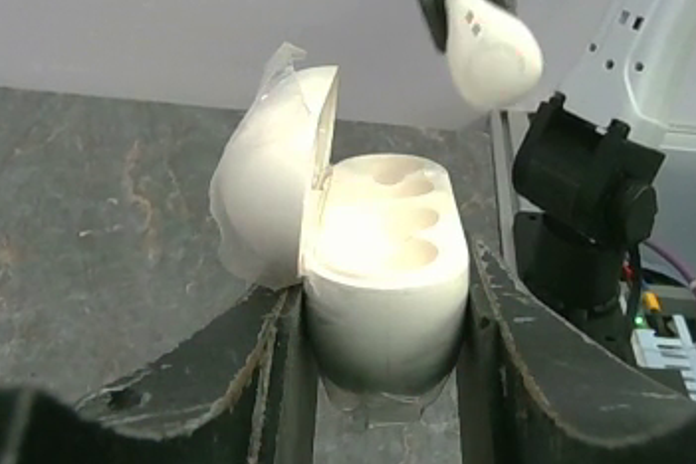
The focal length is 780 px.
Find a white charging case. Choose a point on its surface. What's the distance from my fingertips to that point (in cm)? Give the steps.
Where the fingertips would meet: at (391, 251), depth ~ 14.9 cm
White charging case: at (363, 231), depth ~ 11.7 cm
Ahead = object depth - fingertip depth = 11.7 - 14.9 = -3.2 cm
Right of the fingertips ~ -0.4 cm
Down from the fingertips ~ -0.7 cm
Distance = sqrt(ahead**2 + right**2 + down**2) = sqrt((-3.2)**2 + (-0.4)**2 + (-0.7)**2) = 3.3 cm
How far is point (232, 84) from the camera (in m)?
0.83
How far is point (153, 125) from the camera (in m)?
0.75
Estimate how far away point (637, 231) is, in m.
0.49
